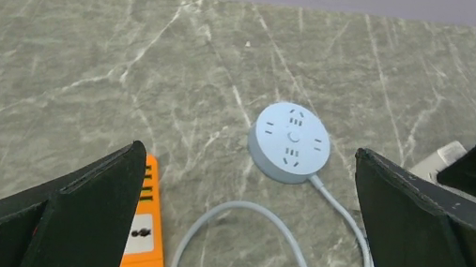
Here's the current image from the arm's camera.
From the camera's view, would pushing the blue socket at (290, 141) on its right side make it slide toward the strip at (138, 259)?
Options: no | yes

yes

A tight bounding box around the strip at (138, 259) must grow to also include the blue socket at (290, 141). Which side edge has to be pushed outward, the right or left one?
Options: right | left

right

A horizontal line sweeps down the photo from the top edge. Which of the blue socket at (290, 141) or the strip at (138, 259) does it touch first?
Options: the blue socket | the strip

the blue socket

